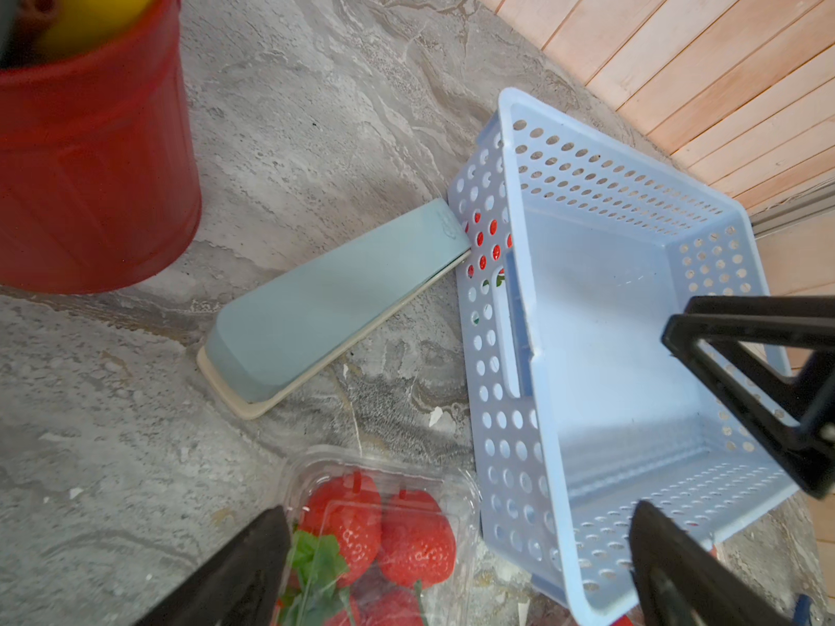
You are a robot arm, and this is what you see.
Input: How far is the container near [603, 238] beyond where the jaws currently end, along the gripper axis?
Output: 29.0 cm ahead.
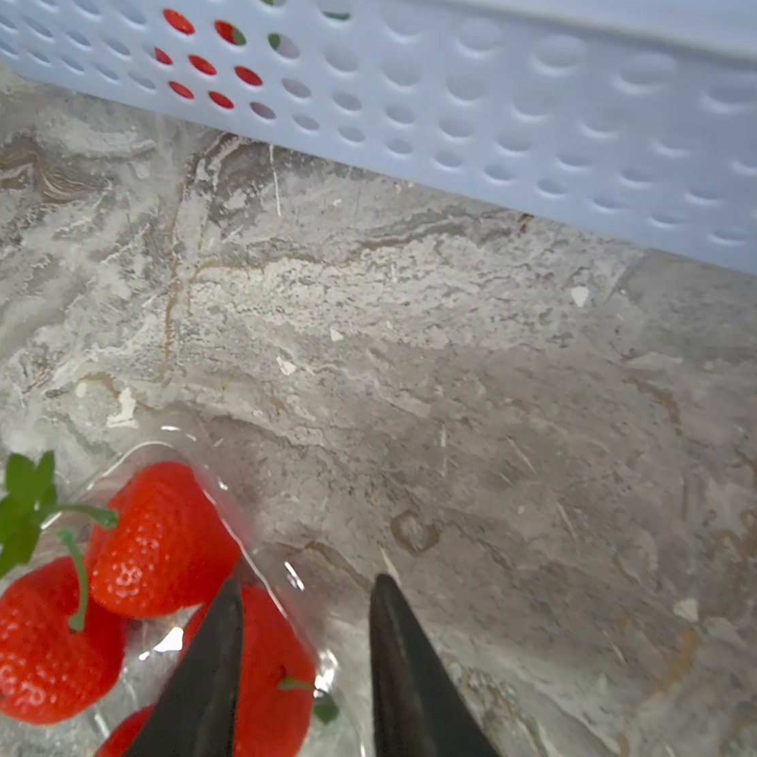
Input: How far is the strawberry near [158, 566] beyond where the jaws currently end, along the gripper axis?
Output: 2.3 cm ahead.
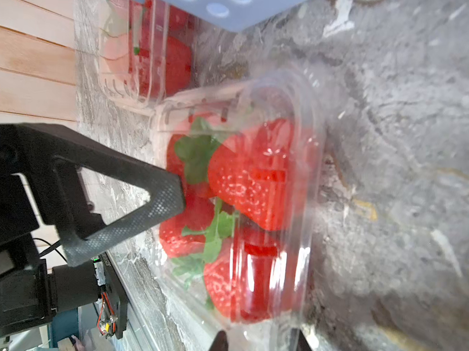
Input: How far is the light-blue basket near [233, 13] beyond where the jaws currently end, along the gripper axis?
Output: 7.1 cm ahead.
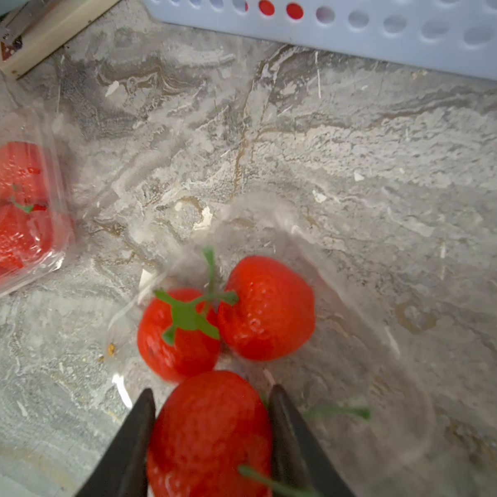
Input: How far is the container near [344, 368] beyond where the jaws currently end, along the gripper axis?
Output: 2.7 cm ahead.
